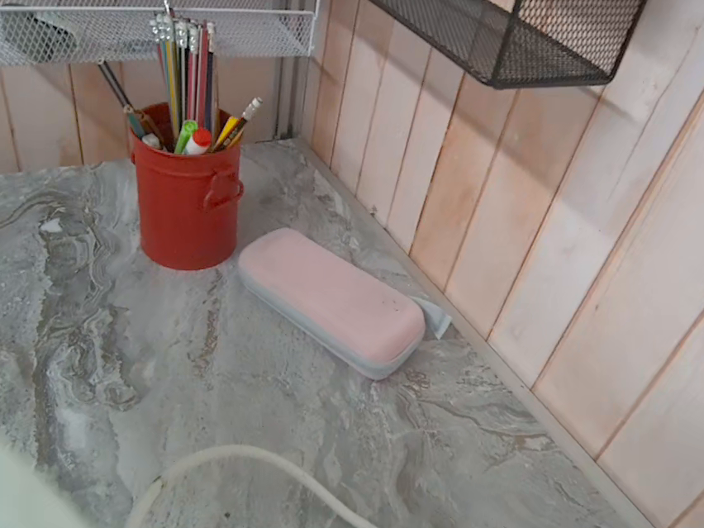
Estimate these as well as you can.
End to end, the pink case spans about 17cm.
